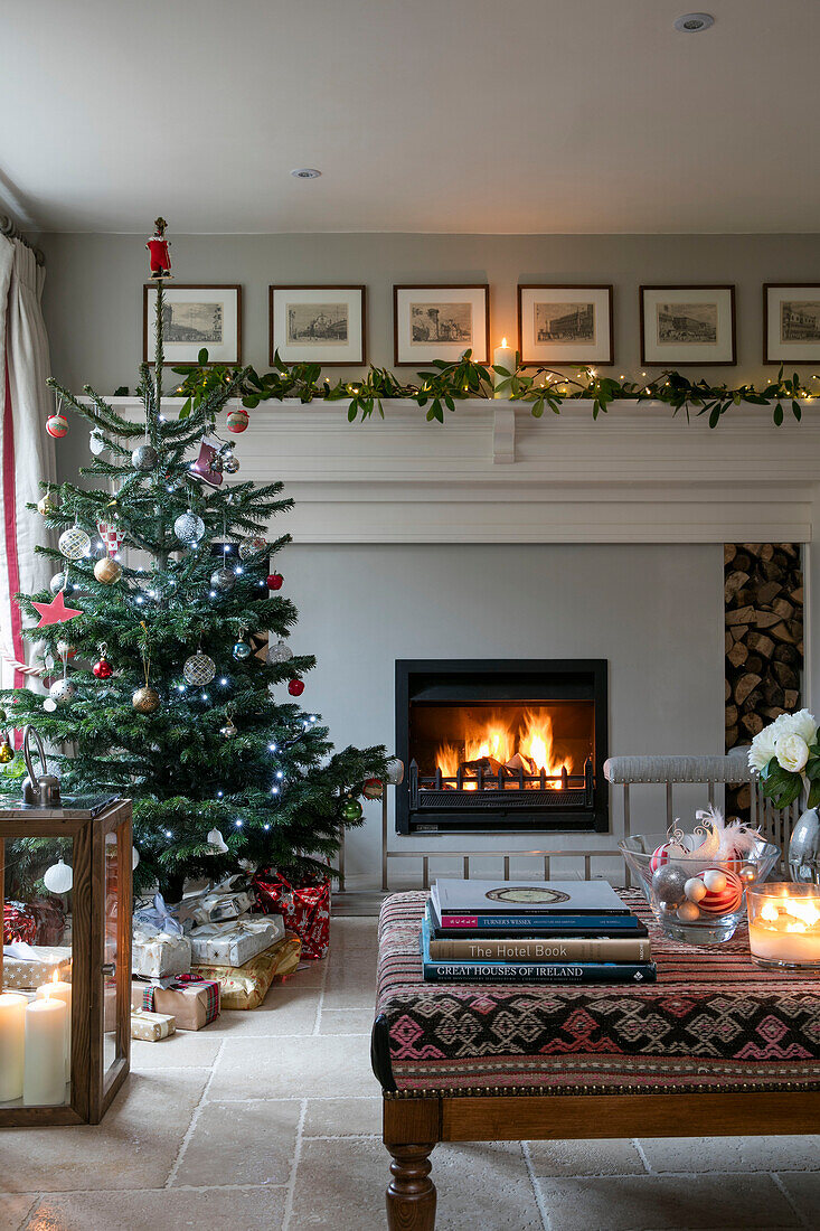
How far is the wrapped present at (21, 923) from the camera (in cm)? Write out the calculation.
Edges: (17, 900), (17, 942)
True span ~ 8.0 cm
Span in the image = 942 - 900 = 42 px
Focal length ~ 1060 px
Distance from the camera = focal length * true span / span in the image = 1060 * 8.0 / 42 = 201.9 cm
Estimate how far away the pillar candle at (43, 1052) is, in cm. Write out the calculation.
Edges: (46, 997), (43, 1105)
True span ~ 20.4 cm
Span in the image = sqrt((46 - 43)**2 + (1105 - 997)**2) = 108 px
Distance from the camera = focal length * true span / span in the image = 1060 * 20.4 / 108 = 200.2 cm
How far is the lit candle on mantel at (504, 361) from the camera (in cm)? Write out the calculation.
Edges: (504, 337), (504, 398)
True span ~ 24.4 cm
Span in the image = 398 - 337 = 61 px
Distance from the camera = focal length * true span / span in the image = 1060 * 24.4 / 61 = 424.0 cm
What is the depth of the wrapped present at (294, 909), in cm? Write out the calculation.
Edges: (255, 876), (325, 955)
True span ~ 32.6 cm
Span in the image = sqrt((325 - 255)**2 + (955 - 876)**2) = 106 px
Distance from the camera = focal length * true span / span in the image = 1060 * 32.6 / 106 = 326.0 cm
